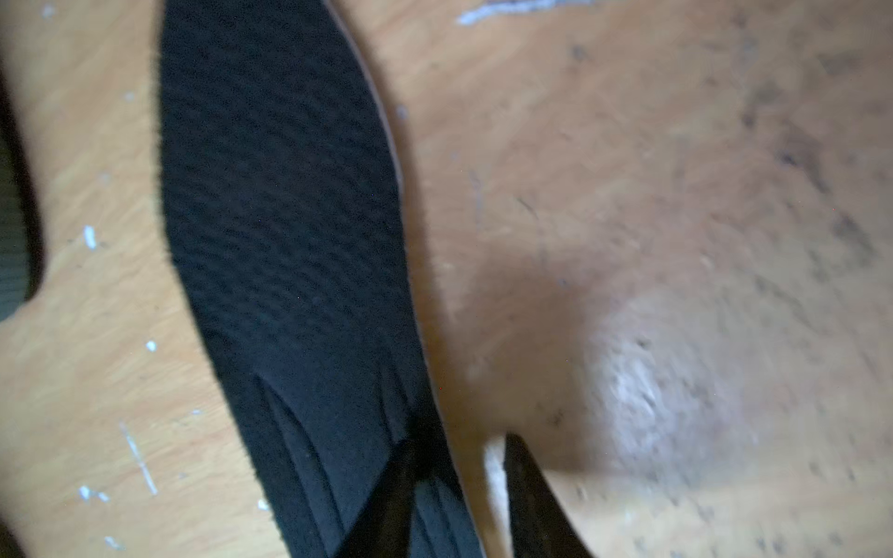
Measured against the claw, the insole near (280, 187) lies left.
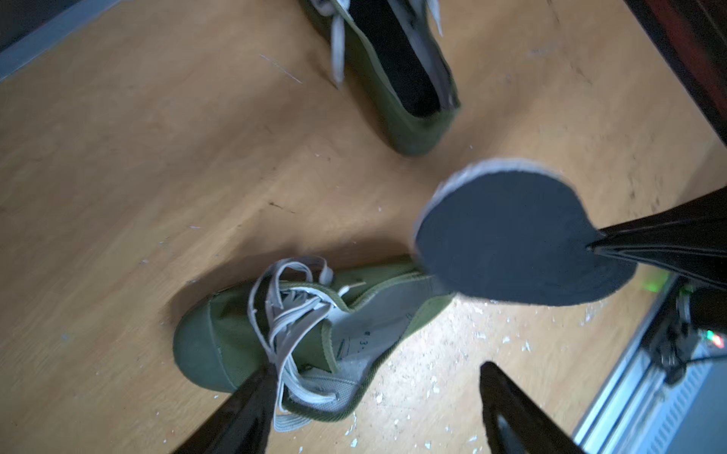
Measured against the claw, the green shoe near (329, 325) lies left.
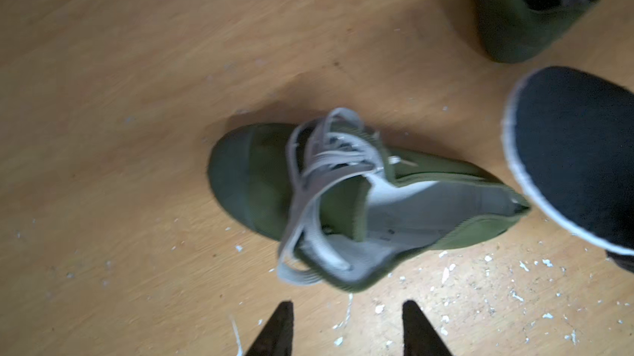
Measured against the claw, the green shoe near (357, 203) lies right.
